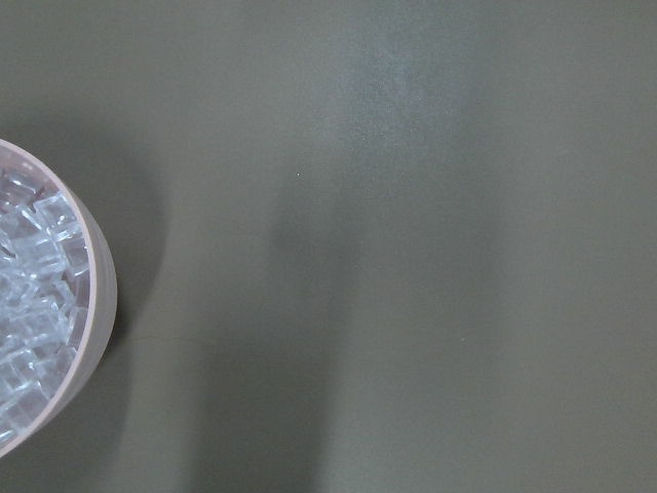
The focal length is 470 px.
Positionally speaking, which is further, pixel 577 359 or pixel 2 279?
pixel 577 359

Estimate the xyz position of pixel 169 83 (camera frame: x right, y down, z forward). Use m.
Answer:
(-0.130, -0.131, 0.386)

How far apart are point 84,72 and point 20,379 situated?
24.5cm

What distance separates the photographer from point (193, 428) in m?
0.343

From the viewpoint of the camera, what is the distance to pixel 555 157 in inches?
14.49

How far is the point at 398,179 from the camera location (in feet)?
1.208

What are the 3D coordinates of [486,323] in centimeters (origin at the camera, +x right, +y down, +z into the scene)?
(11.5, 5.7, 35.0)

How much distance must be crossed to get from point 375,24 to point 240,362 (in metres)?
0.290

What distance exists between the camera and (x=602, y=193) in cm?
36.3

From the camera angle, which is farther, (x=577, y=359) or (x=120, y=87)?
(x=120, y=87)

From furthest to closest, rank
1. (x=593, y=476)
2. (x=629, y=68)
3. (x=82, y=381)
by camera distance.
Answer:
(x=629, y=68)
(x=593, y=476)
(x=82, y=381)

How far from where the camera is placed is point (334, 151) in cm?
37.3

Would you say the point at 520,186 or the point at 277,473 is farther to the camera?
the point at 520,186

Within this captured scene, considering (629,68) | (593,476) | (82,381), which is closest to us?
(82,381)

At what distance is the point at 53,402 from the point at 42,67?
28.1 centimetres

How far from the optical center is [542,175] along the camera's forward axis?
1.201ft

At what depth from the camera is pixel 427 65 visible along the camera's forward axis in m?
0.383

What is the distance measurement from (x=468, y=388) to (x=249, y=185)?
0.223 metres

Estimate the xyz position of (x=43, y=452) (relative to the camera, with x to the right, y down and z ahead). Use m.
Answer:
(-0.208, 0.151, 0.343)

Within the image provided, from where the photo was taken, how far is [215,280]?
35.9 cm

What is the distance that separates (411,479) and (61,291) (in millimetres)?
271

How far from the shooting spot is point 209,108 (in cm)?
38.1

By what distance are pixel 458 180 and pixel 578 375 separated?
167 millimetres
